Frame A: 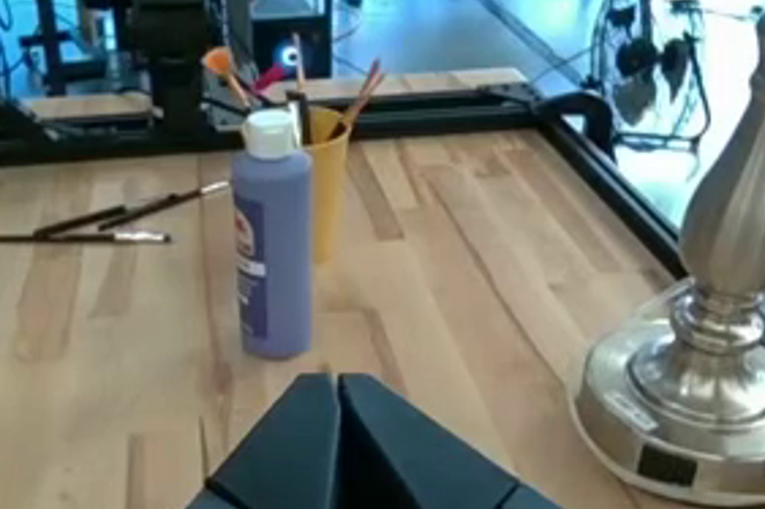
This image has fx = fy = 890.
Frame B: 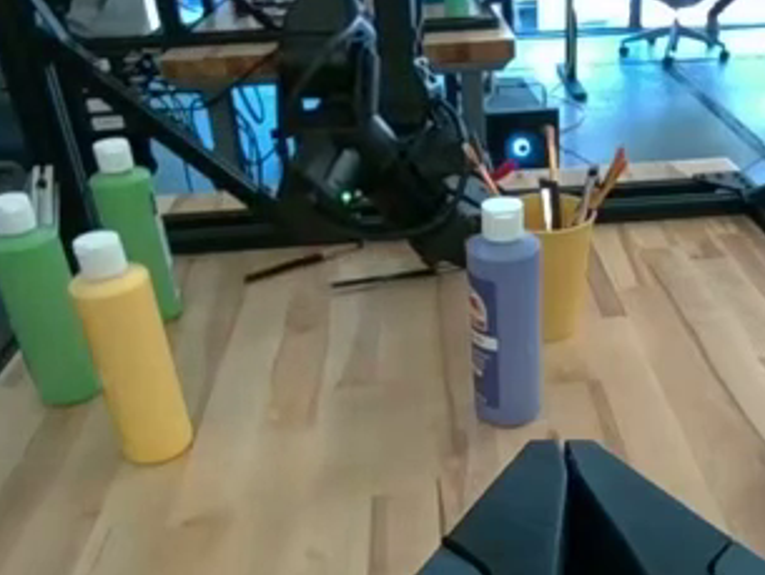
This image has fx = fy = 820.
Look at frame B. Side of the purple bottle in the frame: right.
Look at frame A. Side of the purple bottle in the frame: left.
